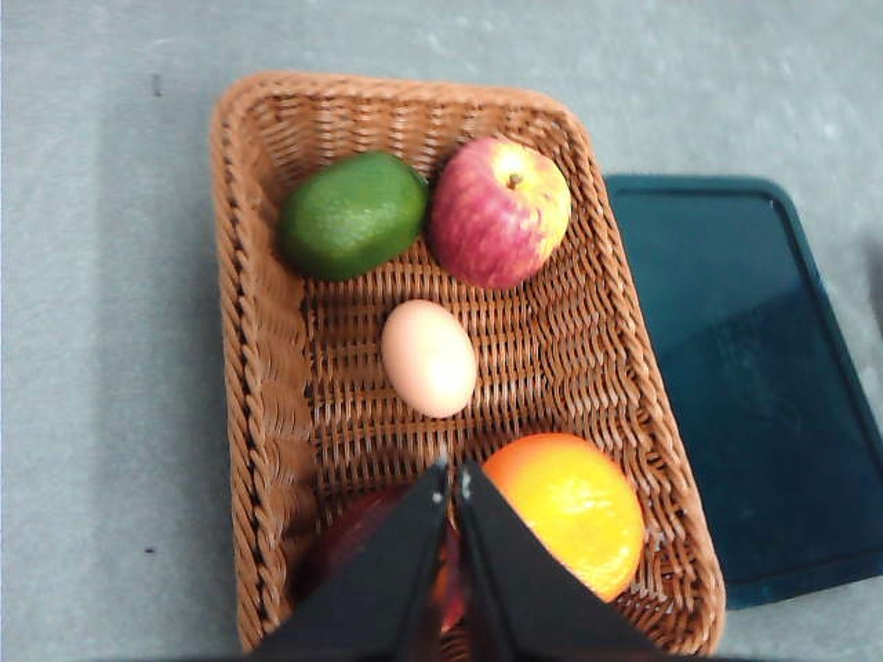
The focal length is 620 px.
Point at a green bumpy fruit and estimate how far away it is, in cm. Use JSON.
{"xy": [353, 214], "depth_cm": 29.3}
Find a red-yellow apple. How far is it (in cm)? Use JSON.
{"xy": [501, 200], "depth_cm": 29.8}
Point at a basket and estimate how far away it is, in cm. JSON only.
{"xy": [323, 433], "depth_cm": 30.4}
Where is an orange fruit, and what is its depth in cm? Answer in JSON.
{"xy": [566, 488], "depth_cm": 26.5}
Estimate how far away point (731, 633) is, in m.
0.335
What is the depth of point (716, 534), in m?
0.351
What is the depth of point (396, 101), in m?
0.327
